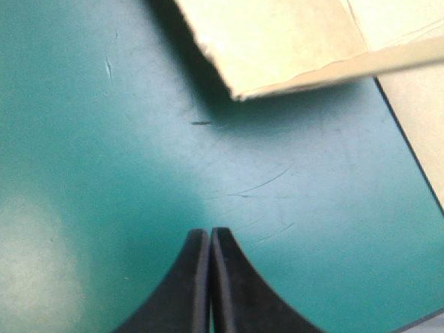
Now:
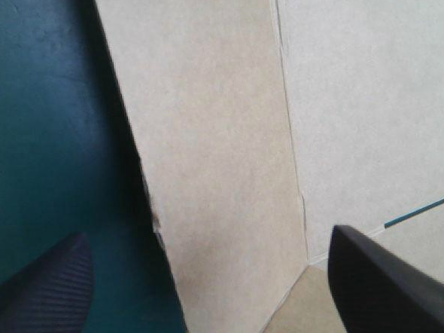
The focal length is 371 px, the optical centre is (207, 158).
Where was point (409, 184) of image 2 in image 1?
out of view
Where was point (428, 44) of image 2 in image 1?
out of view
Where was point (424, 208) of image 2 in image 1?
out of view
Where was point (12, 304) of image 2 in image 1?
on the gripper
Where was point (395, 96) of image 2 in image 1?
out of view
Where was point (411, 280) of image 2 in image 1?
on the gripper
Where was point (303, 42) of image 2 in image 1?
out of view
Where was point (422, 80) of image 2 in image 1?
out of view
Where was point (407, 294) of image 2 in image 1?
on the gripper
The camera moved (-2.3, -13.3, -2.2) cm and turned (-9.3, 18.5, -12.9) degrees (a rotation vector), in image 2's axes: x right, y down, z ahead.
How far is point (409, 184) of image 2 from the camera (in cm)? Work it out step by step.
Match in image 1: out of view, so can't triangulate
Estimated depth ≈ 24.1 cm
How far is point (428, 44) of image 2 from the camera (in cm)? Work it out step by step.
Match in image 1: out of view, so can't triangulate
Estimated depth ≈ 22.9 cm
